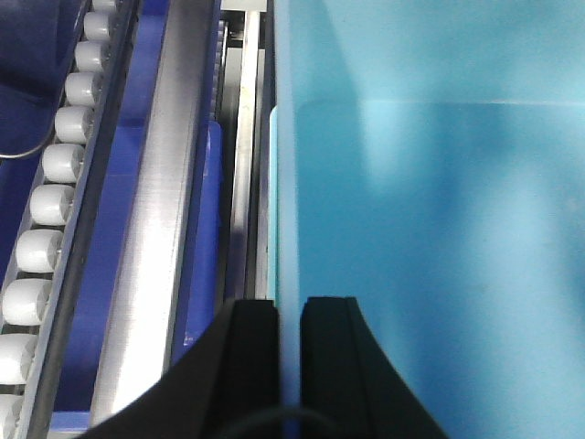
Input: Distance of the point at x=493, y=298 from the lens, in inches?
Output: 8.2 inches
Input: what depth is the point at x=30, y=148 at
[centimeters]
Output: 34.5 centimeters
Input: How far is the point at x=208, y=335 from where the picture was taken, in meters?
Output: 0.092 meters
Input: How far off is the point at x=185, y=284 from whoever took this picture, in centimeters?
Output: 28.0 centimeters
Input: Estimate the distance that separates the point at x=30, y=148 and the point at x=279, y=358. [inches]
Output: 12.7 inches
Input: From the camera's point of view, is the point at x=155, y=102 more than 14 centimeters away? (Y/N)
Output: Y
